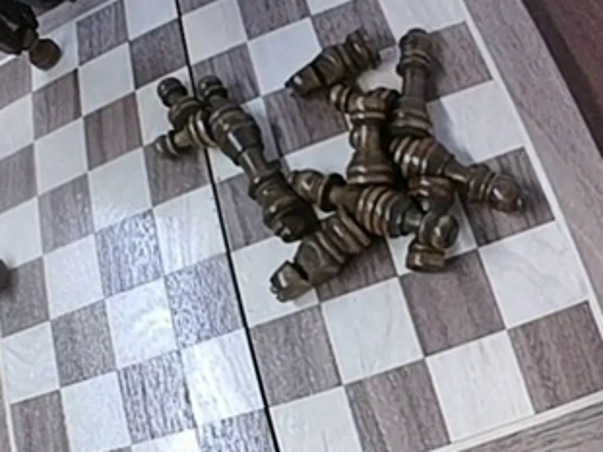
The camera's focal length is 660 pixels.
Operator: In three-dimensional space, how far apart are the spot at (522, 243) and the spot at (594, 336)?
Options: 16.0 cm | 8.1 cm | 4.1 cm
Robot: 4.1 cm
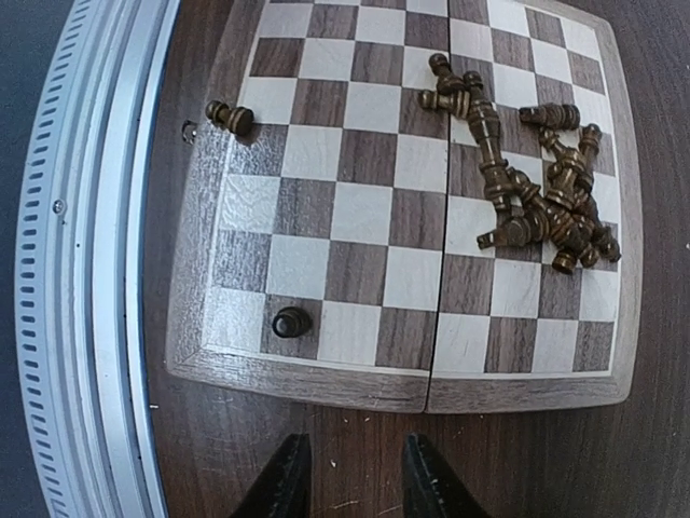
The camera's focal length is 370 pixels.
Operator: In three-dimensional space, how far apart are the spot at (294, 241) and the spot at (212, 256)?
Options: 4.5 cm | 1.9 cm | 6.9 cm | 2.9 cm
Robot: 4.5 cm
